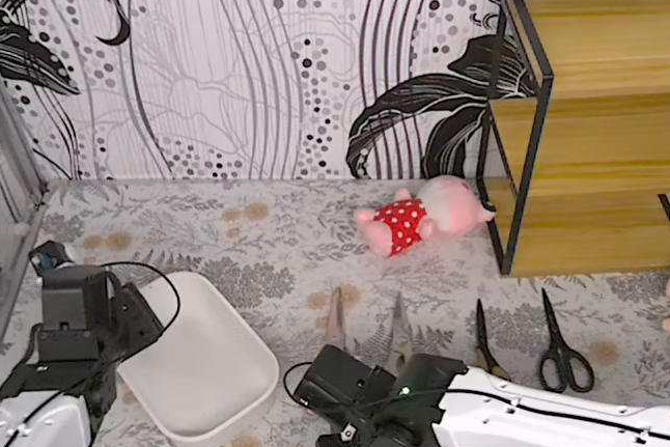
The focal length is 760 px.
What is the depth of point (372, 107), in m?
1.175
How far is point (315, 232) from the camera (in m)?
1.174
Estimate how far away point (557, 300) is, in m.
1.088
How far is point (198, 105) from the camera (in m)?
1.163
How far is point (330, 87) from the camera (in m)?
1.143
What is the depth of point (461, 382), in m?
0.607
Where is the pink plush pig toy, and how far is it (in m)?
(447, 204), 1.118 m
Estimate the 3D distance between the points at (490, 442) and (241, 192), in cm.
76.4
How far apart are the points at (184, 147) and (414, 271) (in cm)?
42.5
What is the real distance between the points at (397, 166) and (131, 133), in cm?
43.1
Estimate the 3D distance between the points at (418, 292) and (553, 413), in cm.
56.4
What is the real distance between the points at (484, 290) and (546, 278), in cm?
9.7
